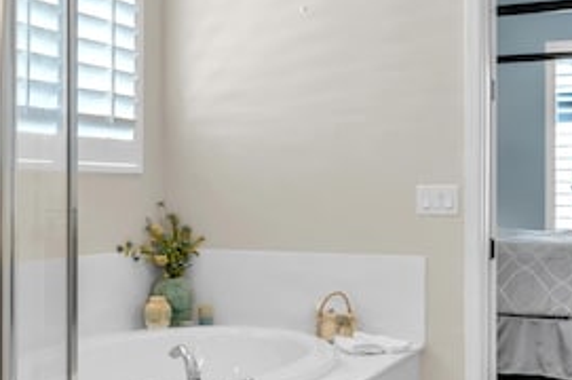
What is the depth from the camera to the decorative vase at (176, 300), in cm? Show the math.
Edge pixels: (172, 277), (172, 326)
Actual size across the line of sight ~ 20.6 cm
Size in the image = 326 - 277 = 49 px
Focal length ~ 940 px
Distance from the camera = focal length * actual size / size in the image = 940 * 20.6 / 49 = 395.2 cm
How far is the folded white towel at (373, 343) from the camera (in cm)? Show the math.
Edge pixels: (332, 343), (413, 343)
Actual size across the line of sight ~ 30.2 cm
Size in the image = 413 - 332 = 81 px
Distance from the camera = focal length * actual size / size in the image = 940 * 30.2 / 81 = 350.5 cm
